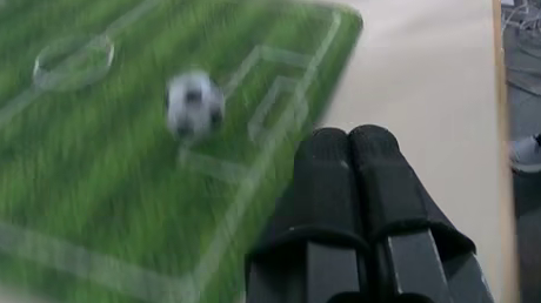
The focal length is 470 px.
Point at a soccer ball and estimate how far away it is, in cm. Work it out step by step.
Position in the image: (193, 95)
Opposite edges: (166, 105), (224, 105)
Apparent span = 224 − 166 = 58 px
Actual span ≈ 2.2 cm
Distance from the camera = focal length × actual span / apparent span = 470 × 2.2 / 58 = 17.8 cm
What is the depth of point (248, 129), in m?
0.179
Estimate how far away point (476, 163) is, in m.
0.174
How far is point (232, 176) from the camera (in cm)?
16.0
